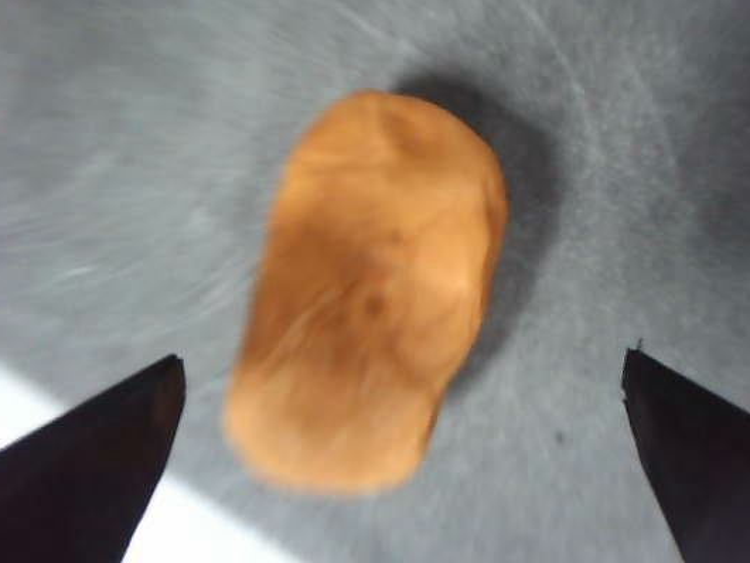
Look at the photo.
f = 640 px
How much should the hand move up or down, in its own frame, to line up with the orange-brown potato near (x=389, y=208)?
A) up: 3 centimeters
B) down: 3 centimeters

A) up: 3 centimeters

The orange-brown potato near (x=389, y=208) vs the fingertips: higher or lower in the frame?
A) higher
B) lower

A) higher

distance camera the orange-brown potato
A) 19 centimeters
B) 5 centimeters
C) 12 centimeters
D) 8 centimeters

C) 12 centimeters

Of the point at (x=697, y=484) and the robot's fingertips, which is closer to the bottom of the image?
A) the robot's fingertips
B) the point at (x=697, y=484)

B) the point at (x=697, y=484)

